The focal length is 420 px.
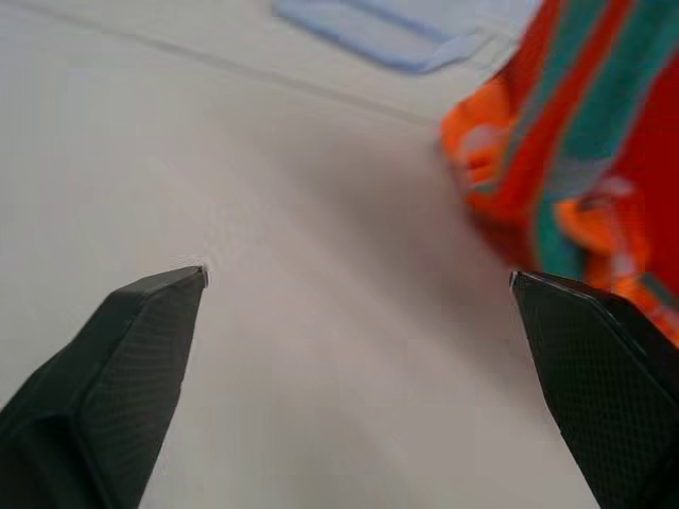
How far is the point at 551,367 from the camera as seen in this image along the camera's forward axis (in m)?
0.08

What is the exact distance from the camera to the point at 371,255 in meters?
0.22

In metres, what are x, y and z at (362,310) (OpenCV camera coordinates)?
(0.013, 0.026, 0.192)

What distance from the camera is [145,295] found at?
0.07 m

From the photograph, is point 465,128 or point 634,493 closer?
point 634,493

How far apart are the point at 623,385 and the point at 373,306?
135mm

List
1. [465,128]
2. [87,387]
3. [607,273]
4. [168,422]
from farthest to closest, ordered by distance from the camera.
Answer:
[465,128], [607,273], [168,422], [87,387]

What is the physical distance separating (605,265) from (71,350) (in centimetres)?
20.9

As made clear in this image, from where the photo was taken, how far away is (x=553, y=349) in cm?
8.3

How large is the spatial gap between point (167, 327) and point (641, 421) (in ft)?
0.26

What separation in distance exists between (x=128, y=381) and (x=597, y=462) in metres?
0.08

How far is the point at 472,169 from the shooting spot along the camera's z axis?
0.25 m

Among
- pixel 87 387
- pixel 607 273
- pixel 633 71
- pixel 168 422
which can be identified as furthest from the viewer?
pixel 607 273

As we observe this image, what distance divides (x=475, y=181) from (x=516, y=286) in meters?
0.15

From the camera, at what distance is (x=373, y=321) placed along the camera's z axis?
0.622 ft

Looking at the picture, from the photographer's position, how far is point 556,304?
0.269 ft

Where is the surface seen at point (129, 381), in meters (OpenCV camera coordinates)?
(-0.032, 0.020, 0.065)

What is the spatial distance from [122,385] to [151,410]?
12 mm

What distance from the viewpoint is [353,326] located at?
18.5cm

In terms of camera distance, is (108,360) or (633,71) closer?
(108,360)

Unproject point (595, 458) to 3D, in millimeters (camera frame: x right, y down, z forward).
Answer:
(44, 34, 69)

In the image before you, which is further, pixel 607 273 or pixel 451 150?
pixel 451 150

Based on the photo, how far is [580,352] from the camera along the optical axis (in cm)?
7.3
